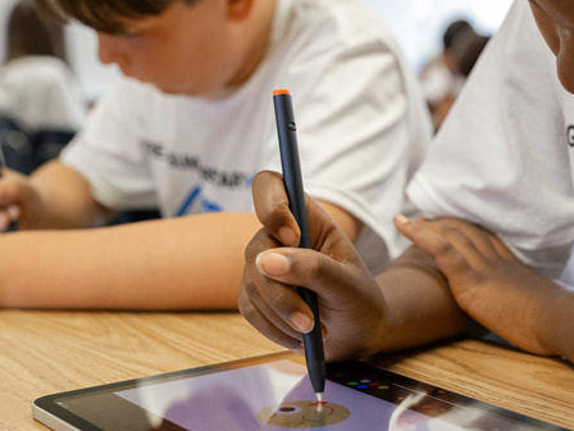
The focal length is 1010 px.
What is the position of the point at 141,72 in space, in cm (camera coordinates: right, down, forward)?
(-16, -15, 109)

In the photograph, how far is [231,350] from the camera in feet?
2.36

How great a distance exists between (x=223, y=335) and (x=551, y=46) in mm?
332

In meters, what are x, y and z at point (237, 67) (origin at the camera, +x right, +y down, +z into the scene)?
(-0.05, -0.17, 1.14)

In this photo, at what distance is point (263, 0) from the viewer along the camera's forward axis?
1126 millimetres

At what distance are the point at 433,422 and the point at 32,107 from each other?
8.80 ft

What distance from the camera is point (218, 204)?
123 centimetres

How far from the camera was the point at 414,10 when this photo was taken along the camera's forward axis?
17.5 feet

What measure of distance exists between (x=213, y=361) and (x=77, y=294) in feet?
0.73

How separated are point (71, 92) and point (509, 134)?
256 centimetres

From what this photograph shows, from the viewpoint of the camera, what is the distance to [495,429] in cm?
51

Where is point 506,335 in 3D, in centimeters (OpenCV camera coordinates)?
(16, 8, 71)

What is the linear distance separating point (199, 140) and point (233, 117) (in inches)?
2.9

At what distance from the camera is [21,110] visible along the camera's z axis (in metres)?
3.03

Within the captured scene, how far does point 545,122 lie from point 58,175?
0.75 m

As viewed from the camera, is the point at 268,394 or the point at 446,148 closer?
the point at 268,394

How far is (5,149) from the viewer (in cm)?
214

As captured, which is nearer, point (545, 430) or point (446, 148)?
point (545, 430)

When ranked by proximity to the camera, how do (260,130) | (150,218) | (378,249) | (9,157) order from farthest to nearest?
(9,157) → (150,218) → (260,130) → (378,249)

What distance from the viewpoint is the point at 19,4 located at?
10.7 ft

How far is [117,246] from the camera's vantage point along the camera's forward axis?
0.89 meters

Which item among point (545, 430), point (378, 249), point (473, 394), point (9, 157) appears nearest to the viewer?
point (545, 430)

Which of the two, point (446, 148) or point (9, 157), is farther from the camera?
point (9, 157)
